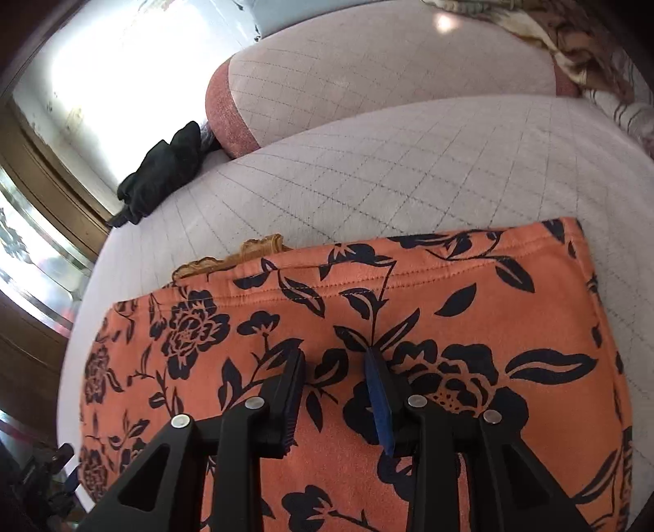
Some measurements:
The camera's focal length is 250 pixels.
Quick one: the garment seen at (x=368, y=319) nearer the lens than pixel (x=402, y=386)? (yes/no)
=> No
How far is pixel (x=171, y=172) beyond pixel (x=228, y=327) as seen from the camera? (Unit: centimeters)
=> 21.4
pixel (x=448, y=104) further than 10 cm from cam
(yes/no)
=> Yes
